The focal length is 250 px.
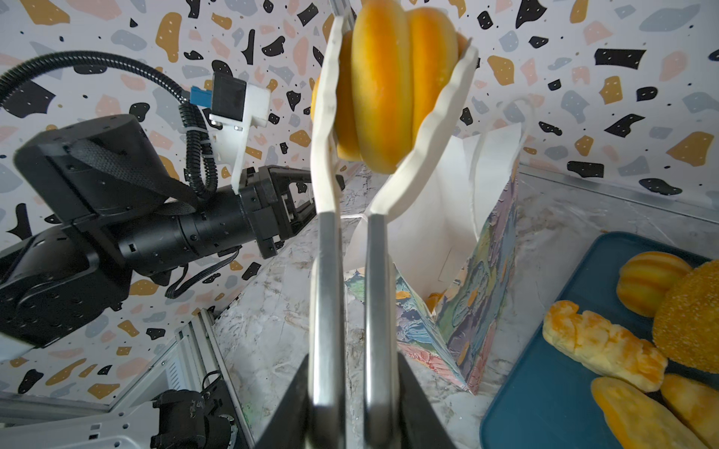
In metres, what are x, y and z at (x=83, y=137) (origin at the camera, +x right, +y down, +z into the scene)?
(-0.175, -0.052, 0.163)

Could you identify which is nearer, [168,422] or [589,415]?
[589,415]

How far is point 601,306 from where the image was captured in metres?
0.357

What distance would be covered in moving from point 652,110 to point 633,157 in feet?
0.266

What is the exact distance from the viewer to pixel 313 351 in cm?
6.9

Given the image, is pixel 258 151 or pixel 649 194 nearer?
pixel 649 194

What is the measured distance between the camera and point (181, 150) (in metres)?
0.534

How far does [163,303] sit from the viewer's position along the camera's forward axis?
2.014 ft

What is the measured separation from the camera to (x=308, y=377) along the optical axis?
0.073 m

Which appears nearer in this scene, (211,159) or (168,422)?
(211,159)

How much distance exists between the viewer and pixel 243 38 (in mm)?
533

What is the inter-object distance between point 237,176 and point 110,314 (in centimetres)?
58.7

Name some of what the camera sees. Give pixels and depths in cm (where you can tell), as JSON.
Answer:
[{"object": "floral paper bag", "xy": [478, 272], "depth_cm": 23.0}, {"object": "ridged golden-orange toy roll", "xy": [388, 85]}]

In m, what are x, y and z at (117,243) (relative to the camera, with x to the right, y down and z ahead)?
(-0.198, 0.017, 0.210)

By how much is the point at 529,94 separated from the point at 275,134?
1.832 feet

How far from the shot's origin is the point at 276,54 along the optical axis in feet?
1.905

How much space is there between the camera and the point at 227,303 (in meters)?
0.721

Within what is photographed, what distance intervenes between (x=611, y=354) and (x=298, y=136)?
0.698 m
